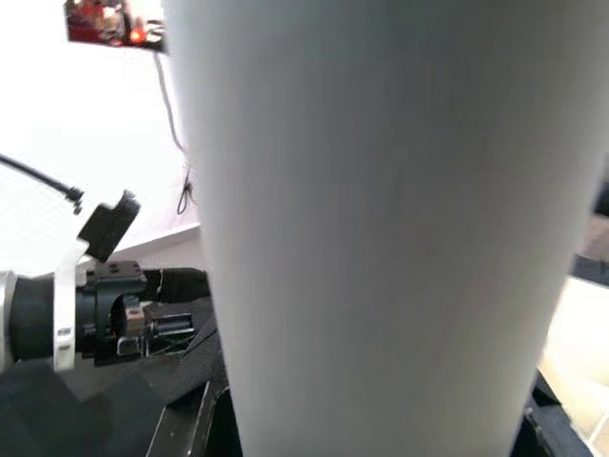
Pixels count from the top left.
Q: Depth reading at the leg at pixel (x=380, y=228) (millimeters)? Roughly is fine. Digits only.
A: 46
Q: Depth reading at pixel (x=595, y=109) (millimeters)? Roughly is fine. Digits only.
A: 43
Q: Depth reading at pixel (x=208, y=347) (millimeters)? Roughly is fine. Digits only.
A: 75
